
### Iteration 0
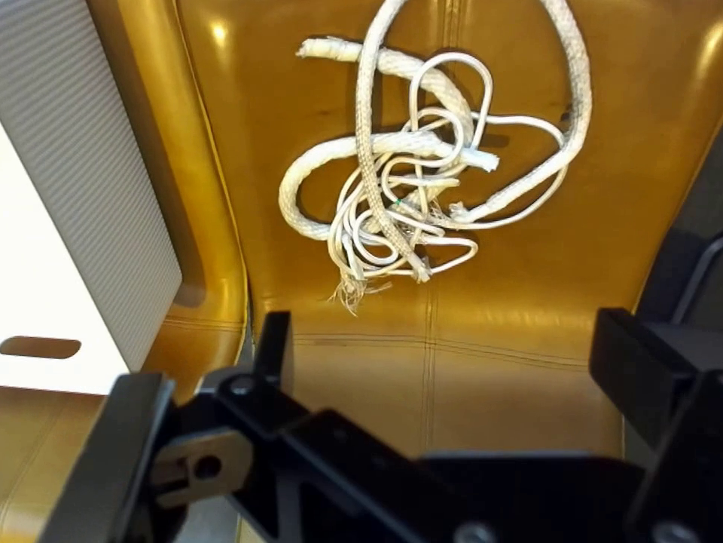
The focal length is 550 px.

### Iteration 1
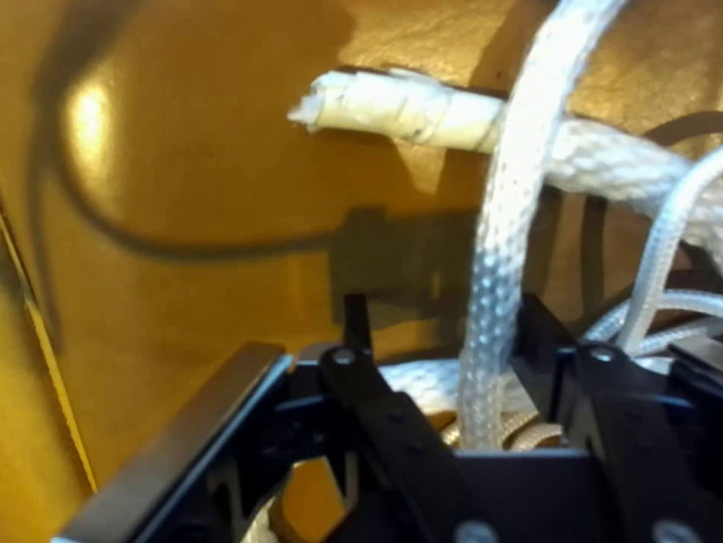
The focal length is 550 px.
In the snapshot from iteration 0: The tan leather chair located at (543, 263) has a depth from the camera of 571 mm.

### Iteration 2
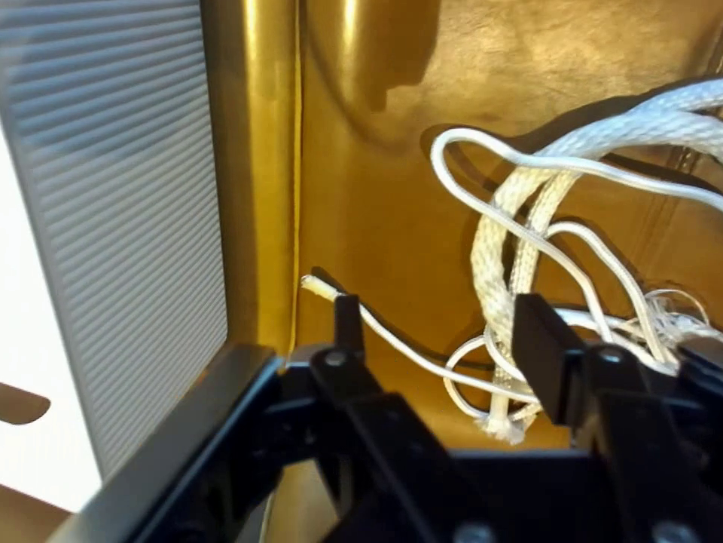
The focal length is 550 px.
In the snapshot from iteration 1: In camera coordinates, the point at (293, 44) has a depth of 148 mm.
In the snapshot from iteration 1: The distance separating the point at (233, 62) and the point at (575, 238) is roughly 111 mm.
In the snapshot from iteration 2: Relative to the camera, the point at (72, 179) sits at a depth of 241 mm.
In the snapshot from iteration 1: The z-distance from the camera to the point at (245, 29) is 147 mm.
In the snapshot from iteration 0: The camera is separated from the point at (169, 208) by 579 mm.
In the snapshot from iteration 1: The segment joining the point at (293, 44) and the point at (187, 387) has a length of 120 mm.
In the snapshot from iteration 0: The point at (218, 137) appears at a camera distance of 523 mm.
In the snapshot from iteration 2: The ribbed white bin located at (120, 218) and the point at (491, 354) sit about 248 mm from each other.
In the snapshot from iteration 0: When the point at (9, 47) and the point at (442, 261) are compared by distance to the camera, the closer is the point at (9, 47).
